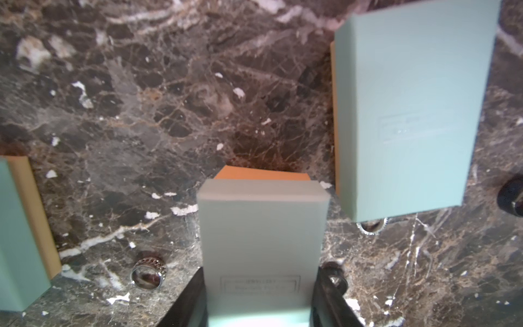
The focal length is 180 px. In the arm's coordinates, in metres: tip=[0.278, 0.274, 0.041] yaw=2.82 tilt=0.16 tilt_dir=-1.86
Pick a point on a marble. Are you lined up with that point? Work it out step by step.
Marble: pixel (141, 113)
Where the gripper would land: (259, 272)
Gap right in the picture: about -0.064 m
Gap up in the picture: about 0.074 m
Picture right, in the arm's axes = (cos(yaw), sin(yaw)) = (cos(2.82), sin(2.82)) = (-0.949, 0.316)
Picture up, in the arm's axes = (-sin(yaw), cos(yaw)) = (-0.316, -0.949)
Move = gap right * picture right + gap up * picture up = -0.064 * (-0.949, 0.316) + 0.074 * (-0.316, -0.949) = (0.037, -0.090) m
Target = tip + move = (0.278, 0.274) + (0.037, -0.090) = (0.315, 0.184) m
Distance to move = sqrt(0.037^2 + (-0.090)^2) = 0.097 m
Lined up (within 0.02 m)? 0.097 >= 0.02, so no
